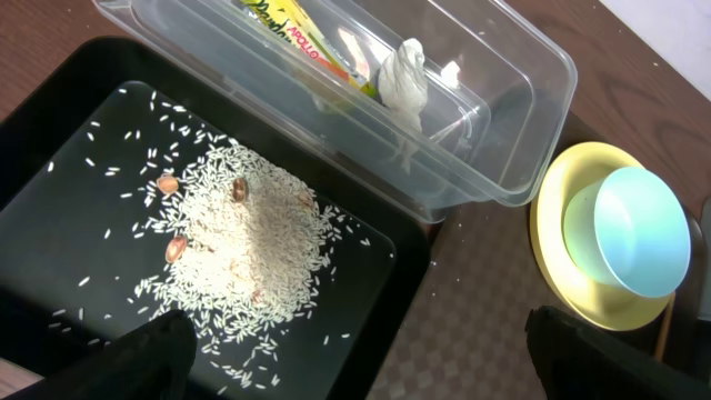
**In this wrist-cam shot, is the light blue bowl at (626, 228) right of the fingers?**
Yes.

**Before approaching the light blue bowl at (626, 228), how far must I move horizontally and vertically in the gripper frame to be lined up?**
Right by 278 millimetres / down by 115 millimetres.

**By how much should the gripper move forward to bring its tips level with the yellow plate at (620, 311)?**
204 millimetres.

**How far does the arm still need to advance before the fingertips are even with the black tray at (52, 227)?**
135 millimetres.

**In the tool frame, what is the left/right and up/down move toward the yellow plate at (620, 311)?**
Right by 262 millimetres / down by 183 millimetres.

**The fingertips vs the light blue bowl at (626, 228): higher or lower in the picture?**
Lower.

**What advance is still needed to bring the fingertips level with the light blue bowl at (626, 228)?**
253 millimetres.

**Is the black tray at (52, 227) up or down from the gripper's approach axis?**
Down.

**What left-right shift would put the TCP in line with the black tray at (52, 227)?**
Left by 204 millimetres.

